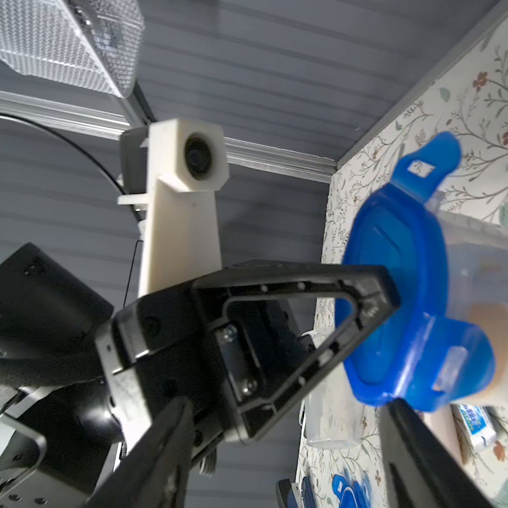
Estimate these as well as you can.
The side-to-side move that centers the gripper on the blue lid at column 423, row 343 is 4.2 centimetres to the right.
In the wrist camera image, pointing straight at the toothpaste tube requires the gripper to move down.
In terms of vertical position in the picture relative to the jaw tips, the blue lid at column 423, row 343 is further up.
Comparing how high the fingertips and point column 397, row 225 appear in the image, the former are lower.
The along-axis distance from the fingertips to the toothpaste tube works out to 10.5 centimetres.
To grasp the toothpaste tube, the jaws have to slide right.
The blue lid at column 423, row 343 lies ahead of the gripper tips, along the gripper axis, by 1.8 centimetres.
